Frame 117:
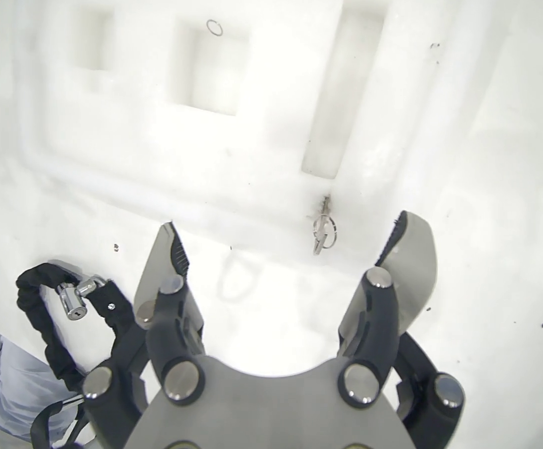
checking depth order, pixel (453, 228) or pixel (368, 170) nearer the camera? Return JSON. {"answer": "pixel (368, 170)"}
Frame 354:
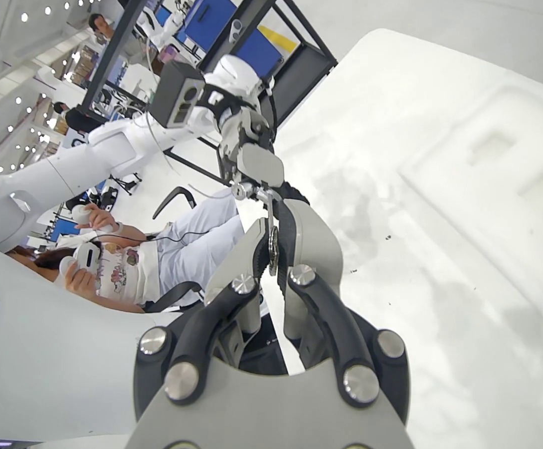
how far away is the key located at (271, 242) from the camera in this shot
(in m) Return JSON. {"answer_m": 0.116}
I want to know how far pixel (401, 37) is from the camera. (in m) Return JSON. {"answer_m": 0.488}
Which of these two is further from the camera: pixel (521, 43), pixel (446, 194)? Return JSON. {"answer": "pixel (521, 43)"}
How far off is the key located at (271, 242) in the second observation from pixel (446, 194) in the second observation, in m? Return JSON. {"answer_m": 0.325}
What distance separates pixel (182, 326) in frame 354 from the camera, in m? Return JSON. {"answer_m": 0.080}
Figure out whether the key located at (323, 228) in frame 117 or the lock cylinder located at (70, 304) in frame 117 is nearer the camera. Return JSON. {"answer": "key"}
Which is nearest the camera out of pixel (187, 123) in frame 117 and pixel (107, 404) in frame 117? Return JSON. {"answer": "pixel (107, 404) in frame 117"}
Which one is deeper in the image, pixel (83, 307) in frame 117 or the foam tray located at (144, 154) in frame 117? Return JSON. {"answer": "pixel (83, 307) in frame 117"}
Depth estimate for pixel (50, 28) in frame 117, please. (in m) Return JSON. {"answer_m": 0.165}
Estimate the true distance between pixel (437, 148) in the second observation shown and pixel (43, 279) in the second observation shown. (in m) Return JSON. {"answer_m": 0.673}
